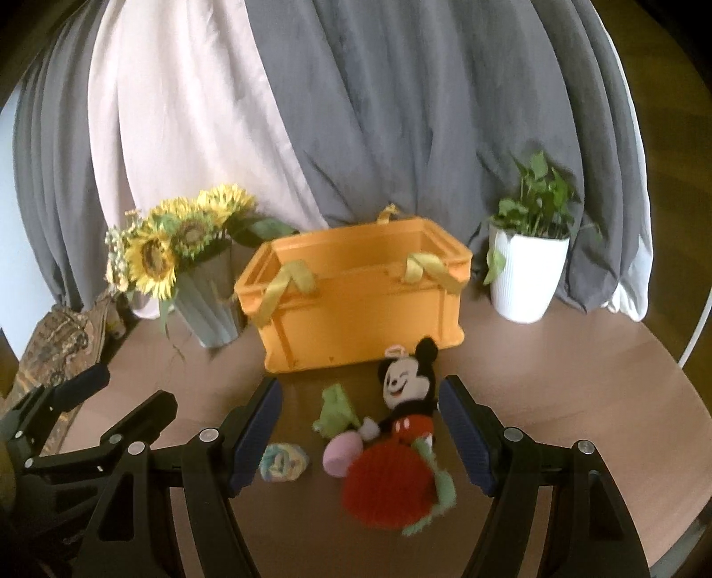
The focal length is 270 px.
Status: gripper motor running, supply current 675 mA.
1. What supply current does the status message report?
675 mA
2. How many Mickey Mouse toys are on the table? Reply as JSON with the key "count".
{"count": 1}
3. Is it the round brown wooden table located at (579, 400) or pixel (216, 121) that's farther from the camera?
pixel (216, 121)
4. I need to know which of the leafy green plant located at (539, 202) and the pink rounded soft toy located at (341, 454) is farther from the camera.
the leafy green plant
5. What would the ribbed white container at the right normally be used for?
Holding a potted plant
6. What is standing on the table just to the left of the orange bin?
It is a grey vase holding a bouquet with sunflowers.
